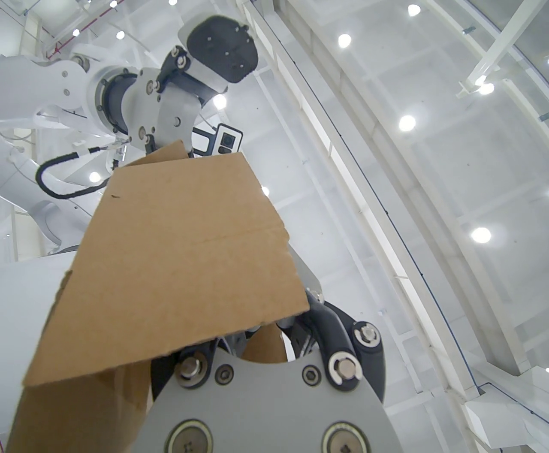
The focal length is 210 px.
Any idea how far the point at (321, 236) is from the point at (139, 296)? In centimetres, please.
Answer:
~565.3 cm
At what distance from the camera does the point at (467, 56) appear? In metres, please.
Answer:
~3.736 m
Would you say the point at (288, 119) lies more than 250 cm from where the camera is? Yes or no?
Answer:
Yes
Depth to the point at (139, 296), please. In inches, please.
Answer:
~2.5 in
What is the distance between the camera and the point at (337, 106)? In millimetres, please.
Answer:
~4817 mm
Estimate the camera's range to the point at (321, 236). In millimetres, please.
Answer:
~5515 mm
